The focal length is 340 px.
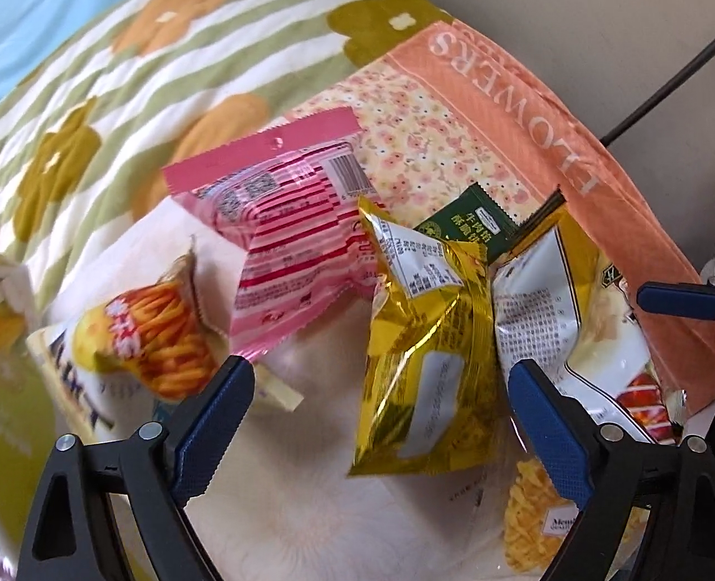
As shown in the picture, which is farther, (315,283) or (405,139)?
(405,139)

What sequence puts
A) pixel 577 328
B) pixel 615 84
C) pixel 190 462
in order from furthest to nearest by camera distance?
pixel 615 84, pixel 577 328, pixel 190 462

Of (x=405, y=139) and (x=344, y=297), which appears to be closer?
(x=344, y=297)

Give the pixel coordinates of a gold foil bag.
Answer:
(428, 350)

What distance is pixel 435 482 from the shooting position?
172 millimetres

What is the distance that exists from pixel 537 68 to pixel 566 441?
34.50 inches

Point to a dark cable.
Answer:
(709, 51)

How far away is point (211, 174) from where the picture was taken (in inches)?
5.97

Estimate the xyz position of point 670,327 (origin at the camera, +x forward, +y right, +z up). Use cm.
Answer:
(17.2, 22.8, -3.2)

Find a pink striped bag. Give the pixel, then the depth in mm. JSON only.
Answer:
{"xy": [294, 239], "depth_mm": 143}

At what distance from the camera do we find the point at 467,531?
16.4 centimetres

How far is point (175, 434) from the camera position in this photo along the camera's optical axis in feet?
0.23

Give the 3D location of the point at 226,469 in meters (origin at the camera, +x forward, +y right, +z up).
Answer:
(0.171, -0.078, -0.104)

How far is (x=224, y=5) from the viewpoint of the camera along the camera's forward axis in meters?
0.52

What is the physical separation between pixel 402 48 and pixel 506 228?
204 mm

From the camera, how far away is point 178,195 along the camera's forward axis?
15.0 cm

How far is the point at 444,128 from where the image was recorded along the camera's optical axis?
0.24m

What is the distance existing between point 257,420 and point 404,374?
10.6 centimetres

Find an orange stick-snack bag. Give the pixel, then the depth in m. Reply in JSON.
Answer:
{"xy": [160, 339], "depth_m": 0.127}

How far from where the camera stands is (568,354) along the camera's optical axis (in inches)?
4.54

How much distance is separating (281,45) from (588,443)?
0.66 m
